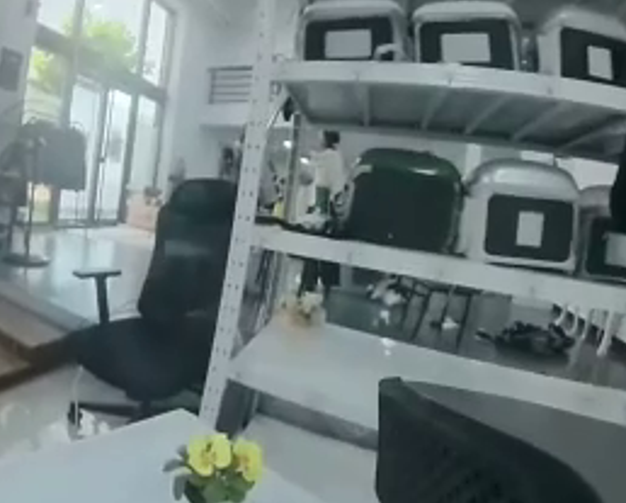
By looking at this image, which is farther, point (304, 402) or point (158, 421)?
point (304, 402)

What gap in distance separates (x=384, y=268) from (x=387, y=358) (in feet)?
1.81

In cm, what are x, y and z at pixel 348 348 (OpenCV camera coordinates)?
(13.0, 33.2, 135.0)

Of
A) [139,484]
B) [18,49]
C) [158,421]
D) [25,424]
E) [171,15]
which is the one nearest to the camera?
[139,484]

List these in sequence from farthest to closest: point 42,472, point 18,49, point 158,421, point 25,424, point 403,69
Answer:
point 18,49 > point 25,424 > point 403,69 > point 158,421 > point 42,472

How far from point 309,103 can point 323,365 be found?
0.81 metres

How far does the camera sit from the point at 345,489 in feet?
4.55

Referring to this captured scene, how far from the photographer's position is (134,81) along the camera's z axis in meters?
4.77

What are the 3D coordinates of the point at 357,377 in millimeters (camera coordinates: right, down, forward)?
(144, 367, 1144)

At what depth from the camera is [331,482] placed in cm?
140.8

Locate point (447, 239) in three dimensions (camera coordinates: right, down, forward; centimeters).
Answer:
(35.0, -2.7, 102.6)

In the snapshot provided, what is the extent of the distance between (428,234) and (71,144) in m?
4.15

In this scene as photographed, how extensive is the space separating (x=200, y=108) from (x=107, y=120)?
1.87 meters

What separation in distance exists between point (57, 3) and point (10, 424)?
14.697 ft

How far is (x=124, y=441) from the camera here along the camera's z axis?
55.8cm

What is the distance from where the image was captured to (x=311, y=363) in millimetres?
1149

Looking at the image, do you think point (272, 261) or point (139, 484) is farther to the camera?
point (272, 261)

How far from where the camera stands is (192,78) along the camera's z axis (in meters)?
5.62

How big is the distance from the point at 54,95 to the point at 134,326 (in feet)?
11.55

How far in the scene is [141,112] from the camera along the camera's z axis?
5107mm

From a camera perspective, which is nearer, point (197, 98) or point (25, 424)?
point (25, 424)

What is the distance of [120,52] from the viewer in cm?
433.5

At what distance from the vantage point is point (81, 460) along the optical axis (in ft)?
1.55
